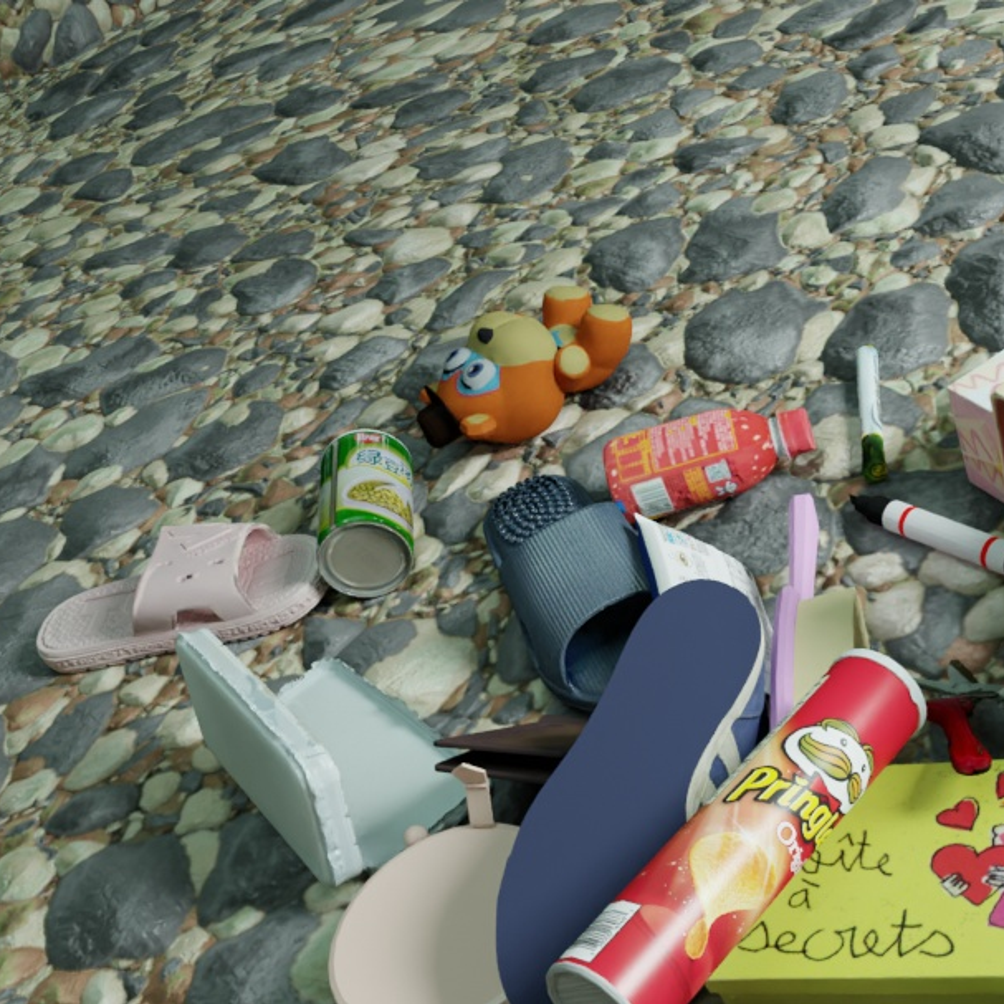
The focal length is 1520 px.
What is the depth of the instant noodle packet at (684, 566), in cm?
89.3
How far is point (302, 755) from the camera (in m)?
0.850
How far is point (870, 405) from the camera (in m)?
1.030
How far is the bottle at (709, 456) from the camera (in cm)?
101.6
